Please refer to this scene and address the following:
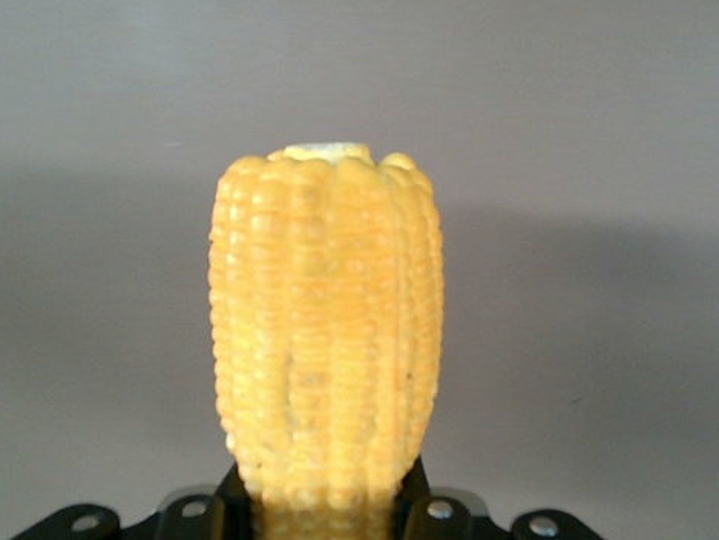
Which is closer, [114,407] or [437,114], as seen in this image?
[437,114]

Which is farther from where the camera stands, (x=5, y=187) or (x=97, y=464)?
(x=97, y=464)

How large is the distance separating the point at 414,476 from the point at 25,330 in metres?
0.332

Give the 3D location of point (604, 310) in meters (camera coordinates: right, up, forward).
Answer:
(0.139, -0.023, 0.332)

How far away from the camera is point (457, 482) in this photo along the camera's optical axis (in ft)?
1.210

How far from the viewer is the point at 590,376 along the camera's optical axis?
1.124 ft

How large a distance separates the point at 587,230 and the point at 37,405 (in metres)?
0.358

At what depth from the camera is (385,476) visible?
0.127 m

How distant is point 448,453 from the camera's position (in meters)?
0.364

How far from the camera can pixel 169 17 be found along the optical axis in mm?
322

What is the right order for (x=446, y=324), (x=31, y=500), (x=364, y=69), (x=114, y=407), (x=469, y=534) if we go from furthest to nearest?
(x=31, y=500), (x=114, y=407), (x=446, y=324), (x=364, y=69), (x=469, y=534)

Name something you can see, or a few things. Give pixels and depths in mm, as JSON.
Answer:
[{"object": "corn", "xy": [328, 355], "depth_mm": 118}]

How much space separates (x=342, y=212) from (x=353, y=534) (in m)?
0.068

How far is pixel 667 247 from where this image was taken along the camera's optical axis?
0.320 metres

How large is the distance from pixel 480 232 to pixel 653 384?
0.135m

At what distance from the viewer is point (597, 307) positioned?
33.2 centimetres

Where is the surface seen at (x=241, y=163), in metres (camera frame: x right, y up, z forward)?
(-0.025, 0.023, 0.125)

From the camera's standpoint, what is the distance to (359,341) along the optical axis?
118mm
